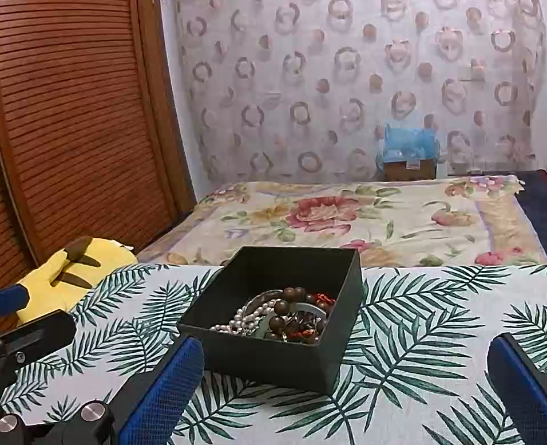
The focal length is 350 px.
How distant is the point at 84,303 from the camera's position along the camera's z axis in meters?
0.461

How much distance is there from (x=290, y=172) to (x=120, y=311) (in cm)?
197.2

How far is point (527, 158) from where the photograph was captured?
1715mm

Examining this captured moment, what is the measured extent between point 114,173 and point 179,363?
4.129ft

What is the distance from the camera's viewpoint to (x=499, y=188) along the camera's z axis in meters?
1.152

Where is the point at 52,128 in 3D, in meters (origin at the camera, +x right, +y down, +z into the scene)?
(-0.701, -0.290, 0.913)

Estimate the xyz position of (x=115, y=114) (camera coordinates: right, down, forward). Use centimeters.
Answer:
(-60.5, -39.8, 118.7)

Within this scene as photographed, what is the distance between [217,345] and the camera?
0.266 m

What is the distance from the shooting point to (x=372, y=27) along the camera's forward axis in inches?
70.80

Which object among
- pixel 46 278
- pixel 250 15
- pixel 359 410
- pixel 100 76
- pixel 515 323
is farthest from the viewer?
pixel 250 15

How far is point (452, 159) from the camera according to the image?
6.323ft

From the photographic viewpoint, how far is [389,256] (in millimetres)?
914

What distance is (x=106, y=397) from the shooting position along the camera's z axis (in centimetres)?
28.8

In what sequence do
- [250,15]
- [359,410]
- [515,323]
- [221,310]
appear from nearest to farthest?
[359,410]
[515,323]
[221,310]
[250,15]

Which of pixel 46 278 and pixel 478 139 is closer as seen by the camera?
pixel 46 278

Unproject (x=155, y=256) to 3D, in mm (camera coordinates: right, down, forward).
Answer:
(-378, 103, 1072)

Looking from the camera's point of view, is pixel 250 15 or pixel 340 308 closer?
pixel 340 308

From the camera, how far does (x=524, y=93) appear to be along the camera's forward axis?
1.586m

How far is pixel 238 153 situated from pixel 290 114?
0.459 metres

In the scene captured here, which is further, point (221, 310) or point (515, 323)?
point (221, 310)

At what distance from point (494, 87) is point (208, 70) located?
181.3 cm

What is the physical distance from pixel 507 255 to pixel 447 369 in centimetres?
72.2

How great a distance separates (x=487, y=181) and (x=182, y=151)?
1.973 m
